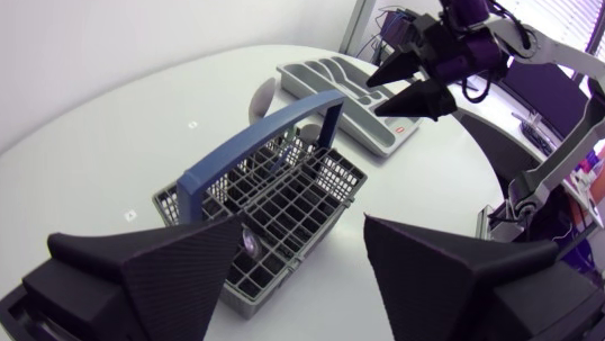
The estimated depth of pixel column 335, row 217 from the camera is 274 millimeters.
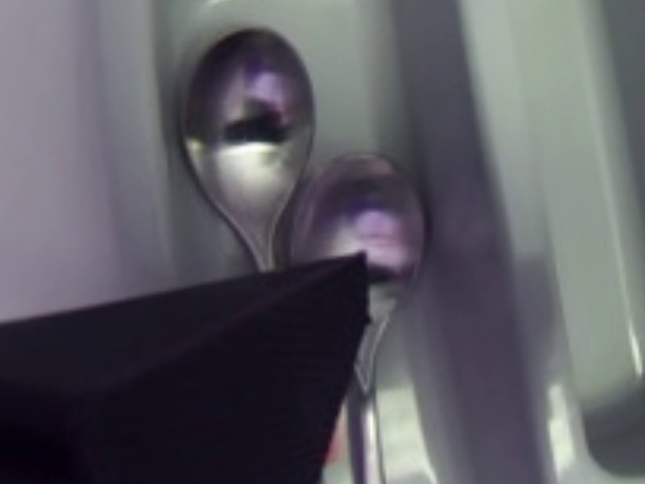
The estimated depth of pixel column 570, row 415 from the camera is 126 millimeters.
